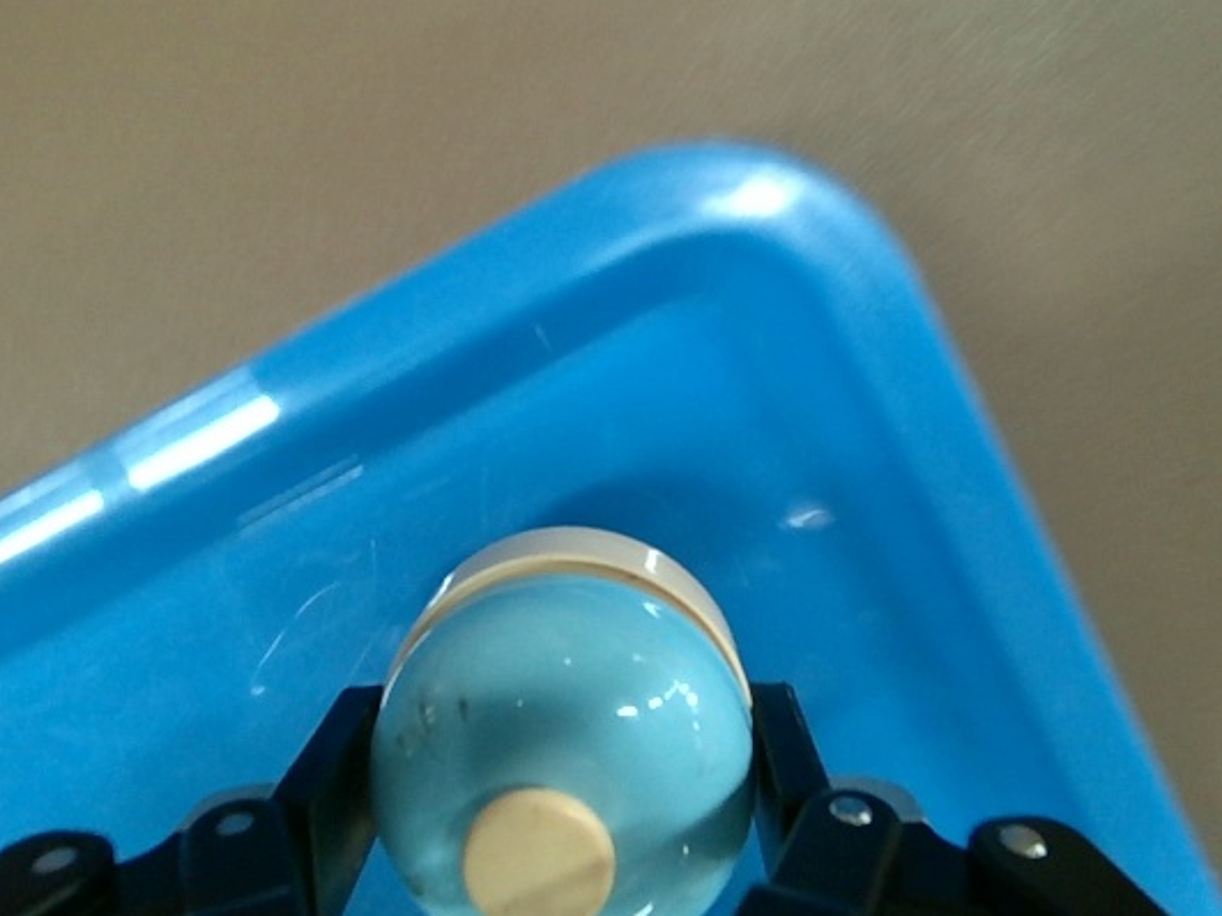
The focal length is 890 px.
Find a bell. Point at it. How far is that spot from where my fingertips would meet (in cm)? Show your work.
Where the fingertips would meet: pixel (566, 721), depth ≈ 16.4 cm
Bell: pixel (562, 751), depth ≈ 11.9 cm
Ahead = object depth - fingertip depth = 11.9 - 16.4 = -4.5 cm
Right of the fingertips ≈ 0.2 cm
Down from the fingertips ≈ -1.2 cm
Straight-line distance = √(ahead² + right² + down²) = √((-4.5)² + 0.2² + (-1.2)²) = 4.7 cm
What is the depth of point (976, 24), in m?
0.16
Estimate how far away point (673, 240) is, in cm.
13.7
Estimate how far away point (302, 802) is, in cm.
11.8
